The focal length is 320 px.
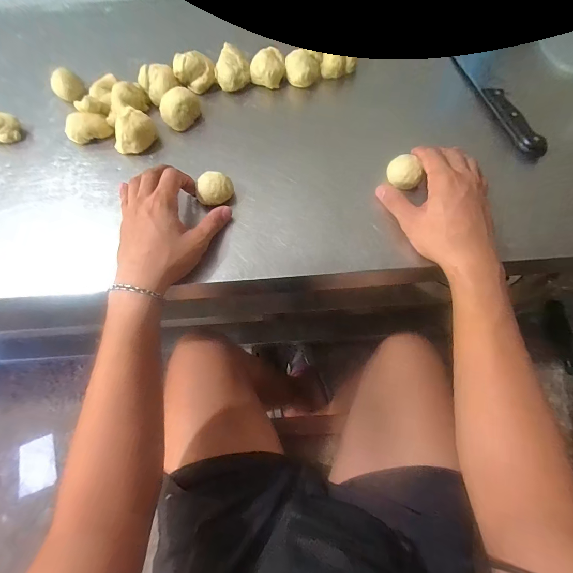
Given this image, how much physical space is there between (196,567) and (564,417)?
1.151 metres

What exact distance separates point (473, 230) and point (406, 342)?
11.29 inches

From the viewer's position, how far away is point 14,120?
1.493ft

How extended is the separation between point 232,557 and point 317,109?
0.635 meters

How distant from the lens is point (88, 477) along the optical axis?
0.303 meters

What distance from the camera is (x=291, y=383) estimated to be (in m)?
0.966

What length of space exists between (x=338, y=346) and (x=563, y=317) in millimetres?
732

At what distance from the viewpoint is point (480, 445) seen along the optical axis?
0.326 meters

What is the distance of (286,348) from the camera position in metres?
1.068

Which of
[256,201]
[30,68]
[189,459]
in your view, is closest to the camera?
[256,201]

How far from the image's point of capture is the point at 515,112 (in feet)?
1.419

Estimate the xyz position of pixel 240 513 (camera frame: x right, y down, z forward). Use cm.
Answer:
(-6.2, 30.3, 42.7)

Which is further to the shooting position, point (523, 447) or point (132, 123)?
point (132, 123)

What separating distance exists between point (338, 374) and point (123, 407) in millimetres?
817

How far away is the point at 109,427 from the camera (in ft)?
1.046

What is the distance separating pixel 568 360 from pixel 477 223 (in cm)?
103.4

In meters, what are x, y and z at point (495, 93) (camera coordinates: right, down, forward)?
(0.297, -0.275, 0.455)

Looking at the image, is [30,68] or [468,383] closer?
[468,383]

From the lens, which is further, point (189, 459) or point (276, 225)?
point (189, 459)

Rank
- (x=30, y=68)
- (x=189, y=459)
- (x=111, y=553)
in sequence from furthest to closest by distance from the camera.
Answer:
(x=30, y=68) > (x=189, y=459) > (x=111, y=553)

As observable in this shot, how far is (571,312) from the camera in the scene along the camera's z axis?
1078 millimetres

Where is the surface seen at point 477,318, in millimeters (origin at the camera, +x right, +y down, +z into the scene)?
(191, 32, 319)

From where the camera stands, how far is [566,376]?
1022mm
